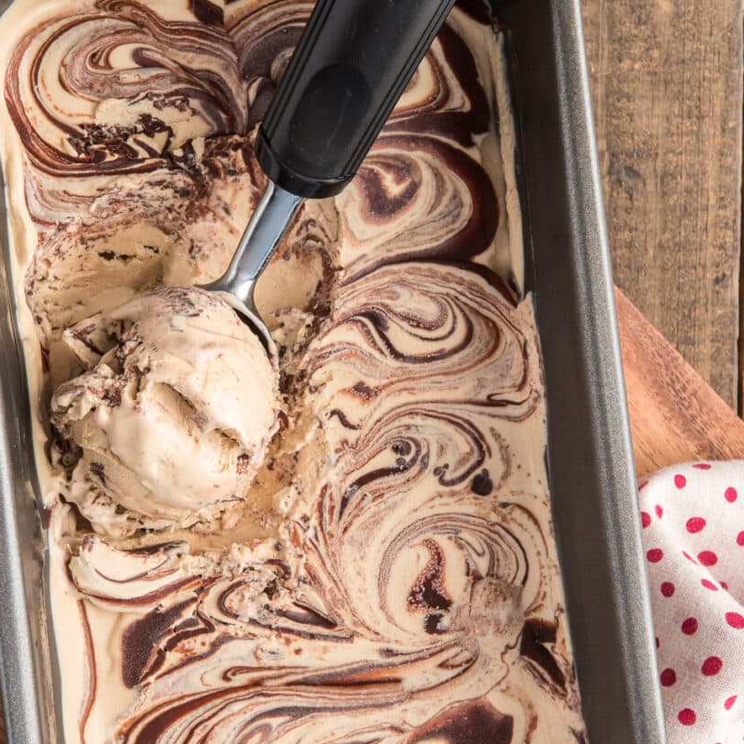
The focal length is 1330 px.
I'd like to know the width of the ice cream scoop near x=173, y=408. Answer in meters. About 0.048 m across.
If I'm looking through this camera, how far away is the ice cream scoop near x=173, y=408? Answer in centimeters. 28.2 cm, roughly.
